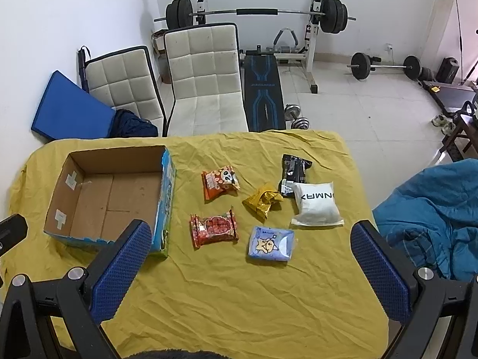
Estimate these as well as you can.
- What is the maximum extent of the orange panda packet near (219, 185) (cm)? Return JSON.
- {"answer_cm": 8.9}
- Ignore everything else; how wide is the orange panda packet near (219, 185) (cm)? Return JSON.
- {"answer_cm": 6.3}
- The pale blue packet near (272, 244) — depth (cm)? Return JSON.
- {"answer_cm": 49.2}
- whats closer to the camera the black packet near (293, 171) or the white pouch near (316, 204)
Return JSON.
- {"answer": "white pouch"}
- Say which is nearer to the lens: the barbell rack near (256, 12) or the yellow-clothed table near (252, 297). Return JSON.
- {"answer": "yellow-clothed table"}
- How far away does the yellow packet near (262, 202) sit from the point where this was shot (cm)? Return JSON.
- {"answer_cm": 56.6}
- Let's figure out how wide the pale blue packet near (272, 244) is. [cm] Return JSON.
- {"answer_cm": 10.1}
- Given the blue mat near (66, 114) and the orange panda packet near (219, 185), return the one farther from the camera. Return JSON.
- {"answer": "blue mat"}
